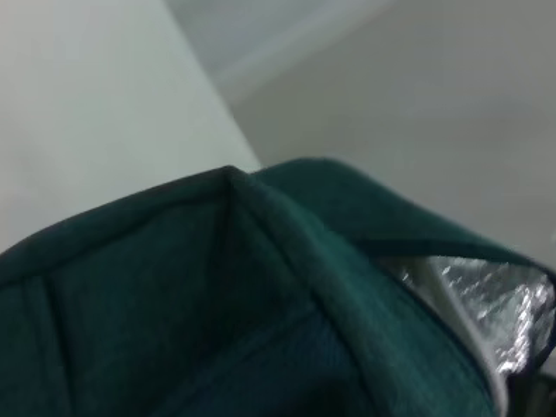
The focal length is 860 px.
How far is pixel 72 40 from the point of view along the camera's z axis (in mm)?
611

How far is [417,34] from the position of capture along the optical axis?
1.42 meters

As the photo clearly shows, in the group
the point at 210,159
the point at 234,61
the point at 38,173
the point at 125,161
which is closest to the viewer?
the point at 38,173

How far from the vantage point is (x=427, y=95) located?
1.44 meters

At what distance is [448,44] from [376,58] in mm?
116

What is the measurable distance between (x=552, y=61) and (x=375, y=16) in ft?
0.94

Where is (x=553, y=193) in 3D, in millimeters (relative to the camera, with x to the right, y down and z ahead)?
(450, -26, 1446)

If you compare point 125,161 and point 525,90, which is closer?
point 125,161

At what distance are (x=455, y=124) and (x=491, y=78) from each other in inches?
3.70

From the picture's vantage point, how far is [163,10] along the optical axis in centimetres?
80.5

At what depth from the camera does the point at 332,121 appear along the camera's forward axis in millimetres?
1477

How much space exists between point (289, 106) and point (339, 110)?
8.8 cm

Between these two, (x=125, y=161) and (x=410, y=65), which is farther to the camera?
(x=410, y=65)

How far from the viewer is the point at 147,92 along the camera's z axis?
2.241 feet

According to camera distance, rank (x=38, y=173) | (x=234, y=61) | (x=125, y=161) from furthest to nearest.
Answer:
(x=234, y=61), (x=125, y=161), (x=38, y=173)

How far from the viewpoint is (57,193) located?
497 millimetres

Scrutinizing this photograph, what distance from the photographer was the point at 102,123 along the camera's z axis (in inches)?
23.23

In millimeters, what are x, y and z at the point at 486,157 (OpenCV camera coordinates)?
(344, -86, 1448)

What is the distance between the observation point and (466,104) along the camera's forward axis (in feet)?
4.70

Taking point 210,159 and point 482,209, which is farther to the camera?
point 482,209

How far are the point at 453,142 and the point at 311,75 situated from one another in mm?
263

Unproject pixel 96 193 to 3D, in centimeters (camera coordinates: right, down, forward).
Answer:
(-11.5, -0.9, 53.6)

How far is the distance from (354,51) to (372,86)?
0.07 meters
